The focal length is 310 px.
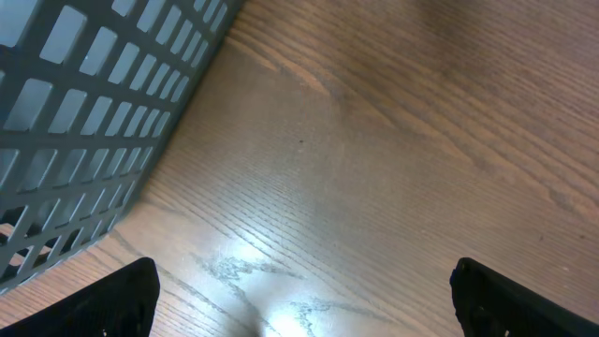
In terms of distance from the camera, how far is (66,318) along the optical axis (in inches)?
2.38

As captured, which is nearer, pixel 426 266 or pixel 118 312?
pixel 118 312

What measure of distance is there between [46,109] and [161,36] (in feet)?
0.28

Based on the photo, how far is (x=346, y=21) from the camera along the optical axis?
0.31 m

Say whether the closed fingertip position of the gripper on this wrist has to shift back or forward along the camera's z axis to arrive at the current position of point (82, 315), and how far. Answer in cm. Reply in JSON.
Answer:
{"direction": "back", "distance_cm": 3.1}

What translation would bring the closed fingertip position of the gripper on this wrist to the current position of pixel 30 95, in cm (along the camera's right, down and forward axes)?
(-12.1, -6.7, 4.0)

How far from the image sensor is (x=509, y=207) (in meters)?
0.31

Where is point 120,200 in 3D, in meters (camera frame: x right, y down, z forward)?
(-0.169, 0.030, 0.281)

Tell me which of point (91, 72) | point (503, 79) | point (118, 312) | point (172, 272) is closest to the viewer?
point (118, 312)

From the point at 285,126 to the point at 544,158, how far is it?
0.864ft

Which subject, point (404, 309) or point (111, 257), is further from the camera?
point (111, 257)

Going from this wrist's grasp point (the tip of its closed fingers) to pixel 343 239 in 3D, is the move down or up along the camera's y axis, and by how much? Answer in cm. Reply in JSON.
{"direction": "down", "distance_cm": 4.0}

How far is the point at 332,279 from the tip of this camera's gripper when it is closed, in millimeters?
244

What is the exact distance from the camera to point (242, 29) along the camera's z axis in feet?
1.05

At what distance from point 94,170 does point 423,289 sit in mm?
317

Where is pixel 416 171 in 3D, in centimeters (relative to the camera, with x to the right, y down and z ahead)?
(11.8, 0.3, 31.2)

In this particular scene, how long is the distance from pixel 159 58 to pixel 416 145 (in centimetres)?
24.6

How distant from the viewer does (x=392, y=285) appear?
317mm

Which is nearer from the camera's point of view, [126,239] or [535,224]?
[535,224]

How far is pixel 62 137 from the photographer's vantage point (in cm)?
16.5

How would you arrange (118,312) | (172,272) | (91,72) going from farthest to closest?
(172,272) → (91,72) → (118,312)

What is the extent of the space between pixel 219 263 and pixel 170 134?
14.8cm

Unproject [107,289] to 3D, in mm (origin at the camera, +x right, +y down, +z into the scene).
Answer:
(-47, 29, 72)

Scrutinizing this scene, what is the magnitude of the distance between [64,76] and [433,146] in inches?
11.83

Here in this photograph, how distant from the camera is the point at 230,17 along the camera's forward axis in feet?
0.98

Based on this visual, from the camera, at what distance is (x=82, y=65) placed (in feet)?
0.50

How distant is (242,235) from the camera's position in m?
0.33
